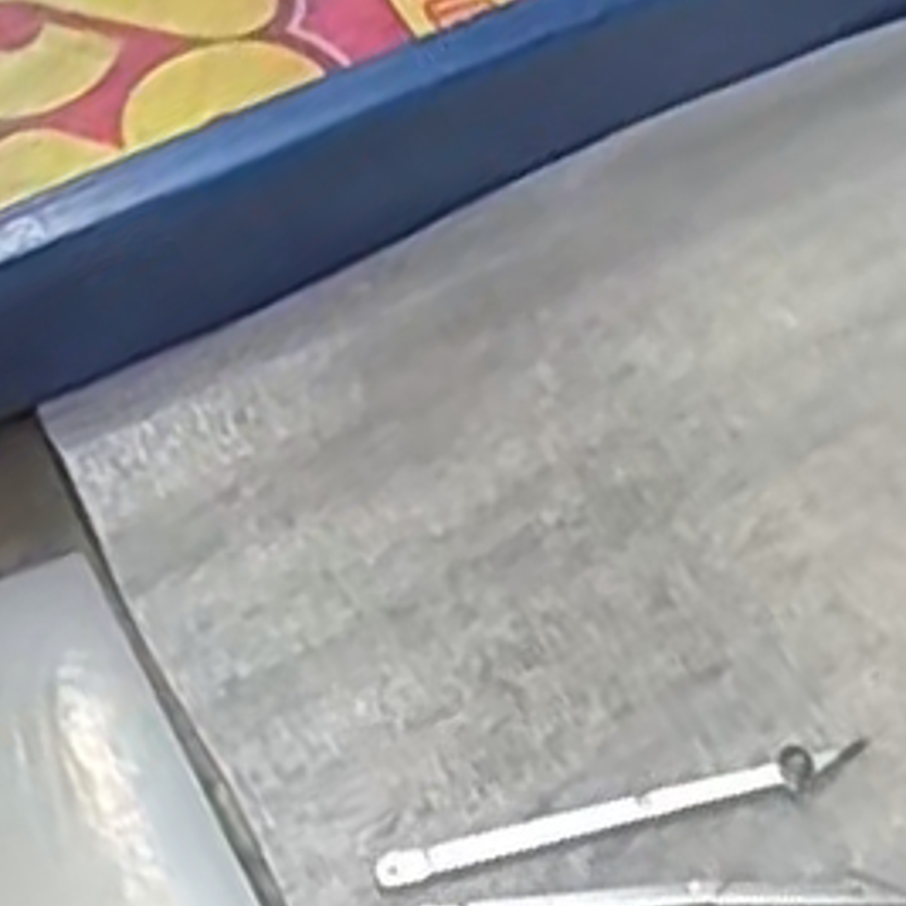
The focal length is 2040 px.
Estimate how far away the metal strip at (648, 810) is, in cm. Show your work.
Edge pixels: (374, 874), (858, 753)
True span: about 9.4 cm
Apparent span = sqrt((858 - 374)^2 + (874 - 753)^2) = 499 px
Depth = focal length * true span / apparent span = 2040 * 9.4 / 499 = 38.4 cm
